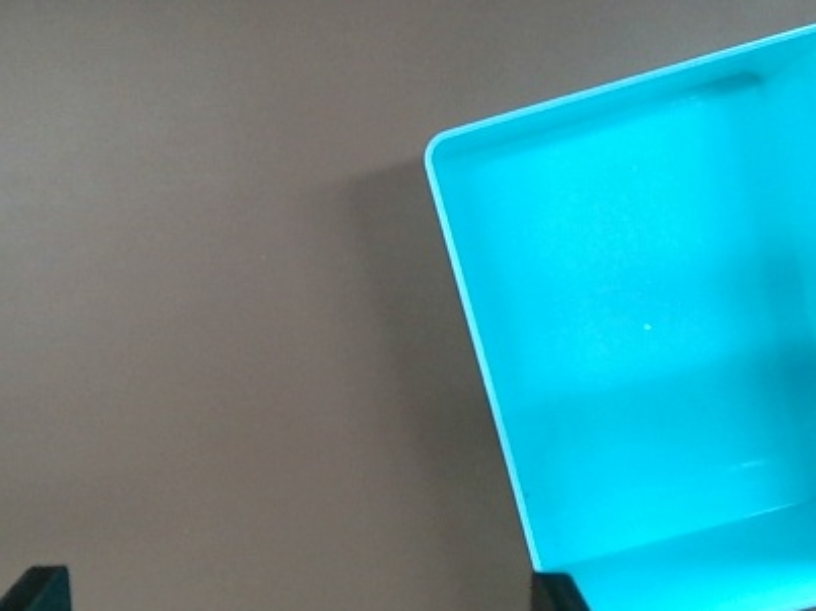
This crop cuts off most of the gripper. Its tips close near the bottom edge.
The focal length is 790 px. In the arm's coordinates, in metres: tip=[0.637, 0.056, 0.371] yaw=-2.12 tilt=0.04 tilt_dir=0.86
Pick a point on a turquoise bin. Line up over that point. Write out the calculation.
Turquoise bin: pixel (675, 239)
Where the gripper would land: (360, 332)
Offset right in the image ~ 0.211 m
Offset up in the image ~ 0.062 m
Image right, in the arm's axes = (cos(yaw), sin(yaw)) = (cos(-2.12), sin(-2.12)) = (-0.522, -0.853)
Image up, in the arm's axes = (-sin(yaw), cos(yaw)) = (0.853, -0.522)
Move = offset right * image right + offset up * image up = 0.211 * (-0.522, -0.853) + 0.062 * (0.853, -0.522) = (-0.057, -0.212) m
Target = tip + move = (0.637, 0.056) + (-0.057, -0.212) = (0.580, -0.156) m
Length of the move = sqrt((-0.057)**2 + (-0.212)**2) = 0.220 m
Lined up before the move (within 0.02 m)? 0.220 >= 0.02, so no
